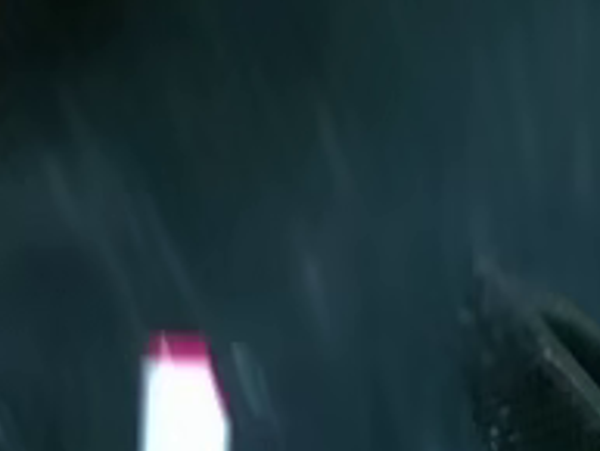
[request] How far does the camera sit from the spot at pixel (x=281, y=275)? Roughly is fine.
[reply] I'd say 0.23 m.
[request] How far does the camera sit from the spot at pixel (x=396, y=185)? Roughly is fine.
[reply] I'd say 0.24 m.
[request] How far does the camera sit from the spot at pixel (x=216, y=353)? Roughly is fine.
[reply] I'd say 0.22 m.
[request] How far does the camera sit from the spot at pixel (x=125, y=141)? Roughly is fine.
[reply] I'd say 0.22 m.
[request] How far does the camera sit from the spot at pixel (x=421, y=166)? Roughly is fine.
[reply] I'd say 0.24 m.
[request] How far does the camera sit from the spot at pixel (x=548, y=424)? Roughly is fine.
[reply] I'd say 0.11 m.
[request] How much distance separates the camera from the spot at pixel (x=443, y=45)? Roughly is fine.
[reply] Around 0.24 m.
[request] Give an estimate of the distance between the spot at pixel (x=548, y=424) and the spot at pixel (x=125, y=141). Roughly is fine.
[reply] Straight line: 0.13 m.
